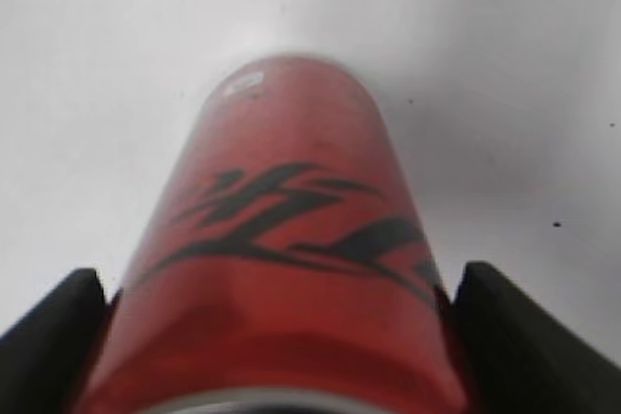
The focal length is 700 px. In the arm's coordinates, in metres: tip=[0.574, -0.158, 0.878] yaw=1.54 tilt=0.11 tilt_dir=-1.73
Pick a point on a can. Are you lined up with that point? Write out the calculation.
Can: pixel (276, 397)
Spot straight below the gripper: (311, 135)
Error right in the picture: about 0.003 m
Error up in the picture: about 0.028 m (measured parallel to the ground, though from here the point appears below the landing spot)
Picture right, in the arm's axes = (cos(yaw), sin(yaw)) = (cos(1.54), sin(1.54)) = (0.031, 1.000)
Picture up, in the arm's axes = (-sin(yaw), cos(yaw)) = (-1.000, 0.031)
Move = error right * picture right + error up * picture up = 0.003 * (0.031, 1.000) + 0.028 * (-1.000, 0.031) = (-0.028, 0.004) m
Target = tip + move = (0.574, -0.158) + (-0.028, 0.004) = (0.546, -0.154) m
Length of the move = sqrt((-0.028)^2 + 0.004^2) = 0.028 m
Lined up (within 0.02 m)? 0.028 >= 0.02, so no
